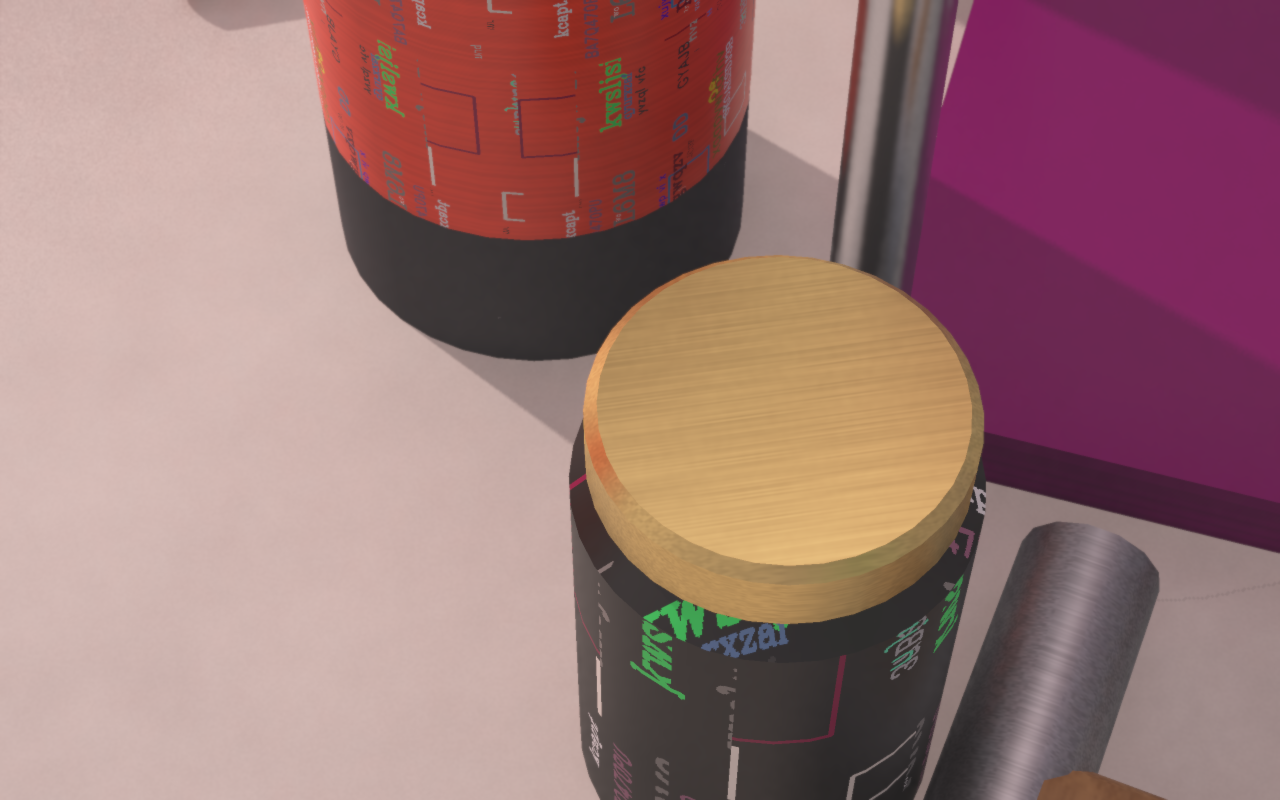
| nearer the camera, the spot at pixel (774,558) or the spot at pixel (570,668) | The spot at pixel (774,558) |
| depth to the jar at (771,536) | 31.9 cm |
| the spot at pixel (754,561) distance from lens | 31.7 cm |
| camera range gap the spot at pixel (624,731) over the spot at pixel (741,565) | 5.4 cm |
